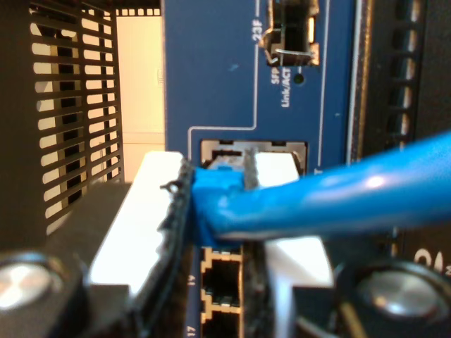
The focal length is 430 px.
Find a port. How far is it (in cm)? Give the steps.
Position in the image: (289, 42)
Edges: (265, 33), (314, 33)
Span in the image = 314 - 265 = 49 px
Real span ≈ 1.1 cm
Distance from the camera = focal length * real span / span in the image = 430 * 1.1 / 49 = 9.7 cm
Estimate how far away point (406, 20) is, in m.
0.085
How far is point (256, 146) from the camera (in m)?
0.103
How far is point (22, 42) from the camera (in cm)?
30.3
